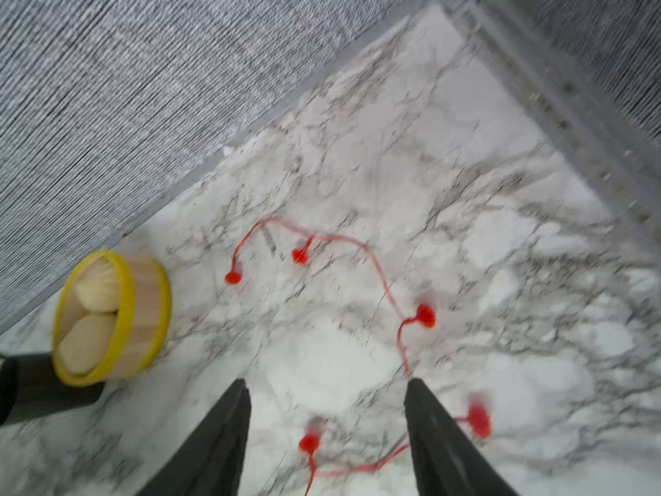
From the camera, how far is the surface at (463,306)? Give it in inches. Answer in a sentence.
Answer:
The camera sees the surface at (463,306) at a depth of 9.6 in.
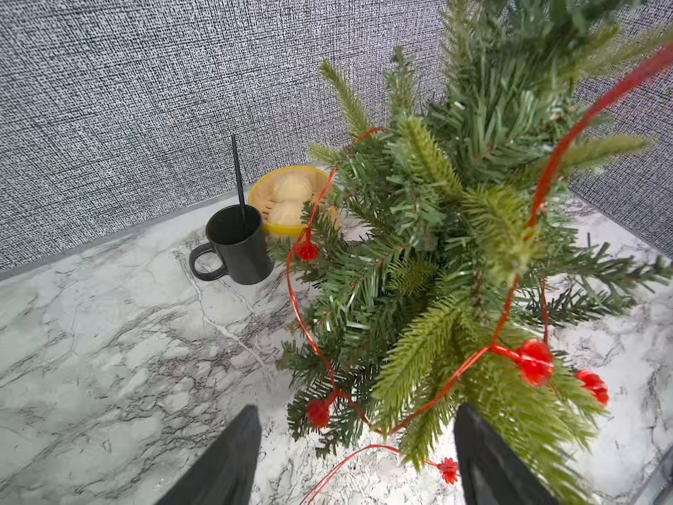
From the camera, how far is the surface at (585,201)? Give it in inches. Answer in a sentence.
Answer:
The camera sees the surface at (585,201) at a depth of 22.5 in.
